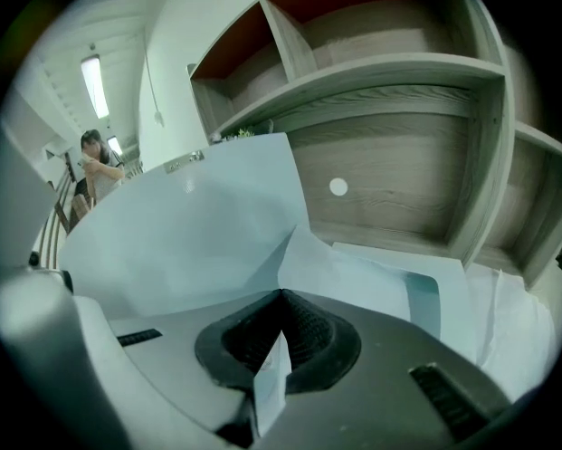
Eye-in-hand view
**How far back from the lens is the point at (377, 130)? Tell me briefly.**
The point at (377, 130) lies at roughly 21.1 centimetres from the camera.

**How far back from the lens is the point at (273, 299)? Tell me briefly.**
The point at (273, 299) lies at roughly 9.8 centimetres from the camera.

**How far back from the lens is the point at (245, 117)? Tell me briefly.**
The point at (245, 117) lies at roughly 24.6 centimetres from the camera.

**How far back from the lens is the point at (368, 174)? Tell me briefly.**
The point at (368, 174) lies at roughly 27.7 centimetres from the camera.

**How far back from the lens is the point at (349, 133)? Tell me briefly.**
The point at (349, 133) lies at roughly 25.0 centimetres from the camera.

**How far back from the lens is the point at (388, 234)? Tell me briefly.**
The point at (388, 234) lies at roughly 30.7 centimetres from the camera.

